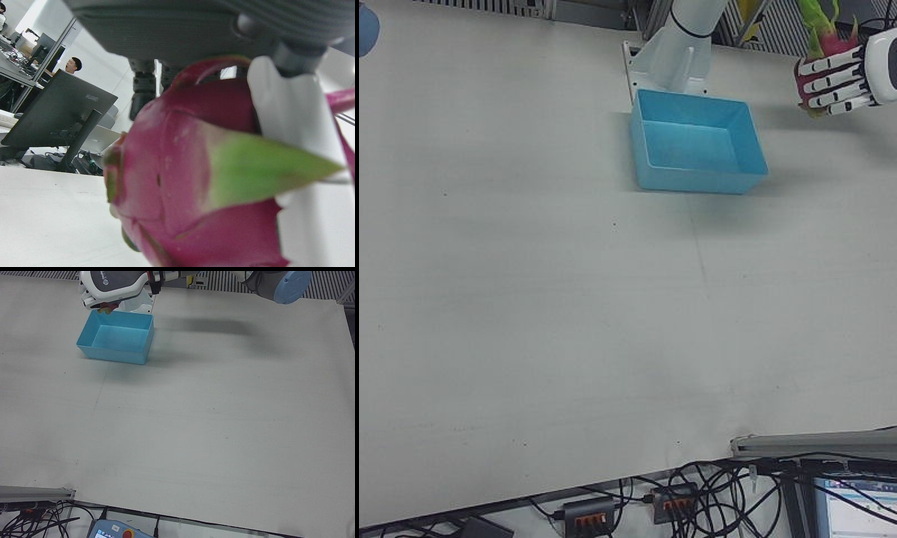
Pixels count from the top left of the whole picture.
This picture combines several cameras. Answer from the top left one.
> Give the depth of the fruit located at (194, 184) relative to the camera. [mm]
83 millimetres.
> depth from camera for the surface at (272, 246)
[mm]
78 millimetres.
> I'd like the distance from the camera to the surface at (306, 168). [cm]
6.5 centimetres.
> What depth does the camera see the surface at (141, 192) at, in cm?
9.5 centimetres.
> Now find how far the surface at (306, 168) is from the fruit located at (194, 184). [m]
0.034 metres.
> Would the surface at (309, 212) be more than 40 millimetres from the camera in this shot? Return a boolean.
True
